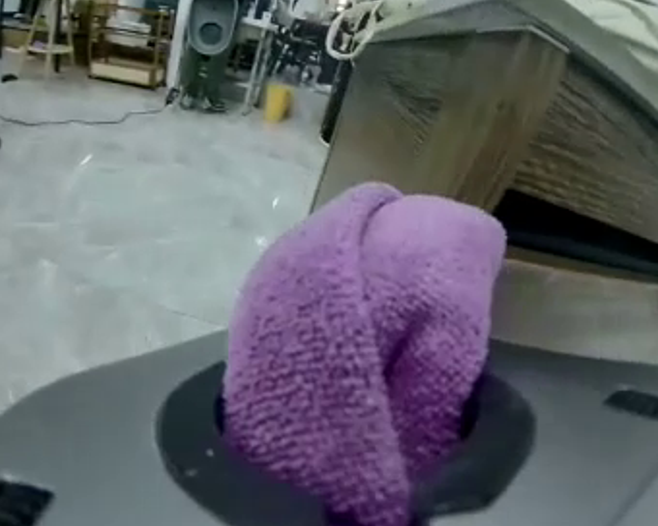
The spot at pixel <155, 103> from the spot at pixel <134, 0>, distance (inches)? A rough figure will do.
57 inches
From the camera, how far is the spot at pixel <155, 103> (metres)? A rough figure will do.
1.73 metres
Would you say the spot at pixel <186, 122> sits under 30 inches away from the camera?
No
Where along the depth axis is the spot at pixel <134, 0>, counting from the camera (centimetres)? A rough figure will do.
174 centimetres
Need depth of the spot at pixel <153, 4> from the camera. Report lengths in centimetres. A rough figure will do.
183 centimetres
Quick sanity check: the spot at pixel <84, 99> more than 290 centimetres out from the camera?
No
